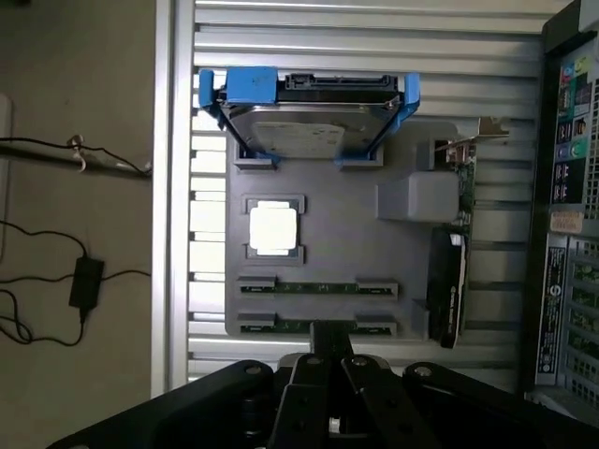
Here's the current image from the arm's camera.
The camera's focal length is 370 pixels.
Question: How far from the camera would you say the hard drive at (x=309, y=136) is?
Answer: It's 25.6 cm away.

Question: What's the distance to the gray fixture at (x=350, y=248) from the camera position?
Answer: The gray fixture at (x=350, y=248) sits about 34.8 cm away.

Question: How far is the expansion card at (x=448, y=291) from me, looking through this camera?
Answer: Close to 27.9 cm.

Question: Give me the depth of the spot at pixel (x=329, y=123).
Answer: The spot at pixel (x=329, y=123) sits about 22.6 cm away.

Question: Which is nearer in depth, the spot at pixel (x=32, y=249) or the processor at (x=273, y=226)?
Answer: The processor at (x=273, y=226), by the look of it.

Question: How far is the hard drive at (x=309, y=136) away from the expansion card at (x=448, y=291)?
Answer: The distance is about 15.7 cm.

